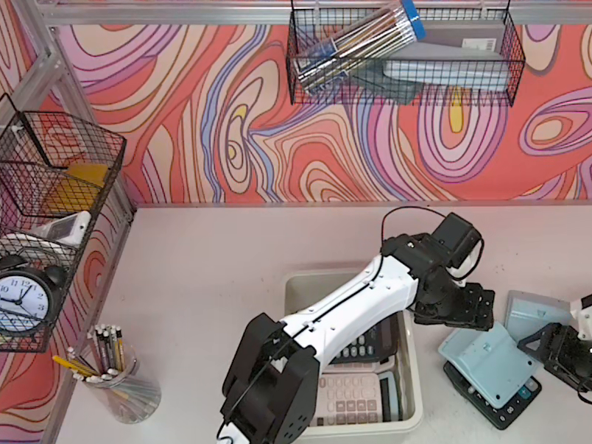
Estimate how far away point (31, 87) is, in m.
0.882
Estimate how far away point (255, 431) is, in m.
0.582
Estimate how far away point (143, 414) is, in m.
0.904
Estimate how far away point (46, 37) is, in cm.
91.7
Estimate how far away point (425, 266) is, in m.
0.674
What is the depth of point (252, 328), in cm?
57.7
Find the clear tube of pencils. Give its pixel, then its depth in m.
(397, 23), 0.792 m
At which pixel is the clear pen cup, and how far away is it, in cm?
(104, 358), 84.3 cm
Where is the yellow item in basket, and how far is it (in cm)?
(78, 189), 79.3 cm
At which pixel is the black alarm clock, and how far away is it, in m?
(20, 296), 0.687 m
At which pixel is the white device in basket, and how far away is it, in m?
(68, 228), 0.743 m
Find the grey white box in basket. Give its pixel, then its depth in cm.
(466, 54), 90.0 cm
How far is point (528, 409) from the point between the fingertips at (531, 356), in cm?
9.1
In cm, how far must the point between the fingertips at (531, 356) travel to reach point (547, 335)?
9.2
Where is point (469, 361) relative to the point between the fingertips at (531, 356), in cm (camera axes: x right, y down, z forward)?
-11.3, 0.5, -2.4
